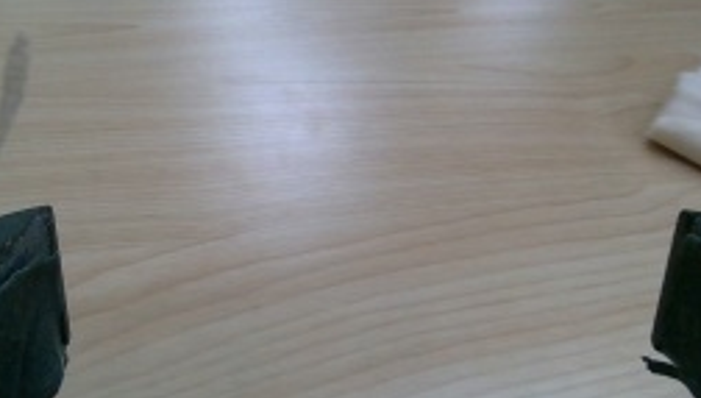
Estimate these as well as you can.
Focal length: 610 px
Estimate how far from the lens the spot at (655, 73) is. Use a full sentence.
From the lens, the spot at (655, 73) is about 325 millimeters away.

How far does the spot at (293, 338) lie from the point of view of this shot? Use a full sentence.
Measured from the camera, the spot at (293, 338) is 170 millimeters away.

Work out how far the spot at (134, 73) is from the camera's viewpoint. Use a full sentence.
Looking through the camera, the spot at (134, 73) is about 256 millimeters away.

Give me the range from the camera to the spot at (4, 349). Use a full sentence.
Looking through the camera, the spot at (4, 349) is about 69 millimeters away.

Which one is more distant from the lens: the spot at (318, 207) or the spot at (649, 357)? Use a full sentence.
In this photo, of the spot at (318, 207) and the spot at (649, 357), the more distant one is the spot at (318, 207).

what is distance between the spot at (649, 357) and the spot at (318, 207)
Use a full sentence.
distance from the spot at (649, 357) to the spot at (318, 207) is roughly 111 millimeters

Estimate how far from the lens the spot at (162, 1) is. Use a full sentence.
The camera depth at the spot at (162, 1) is 308 millimeters.

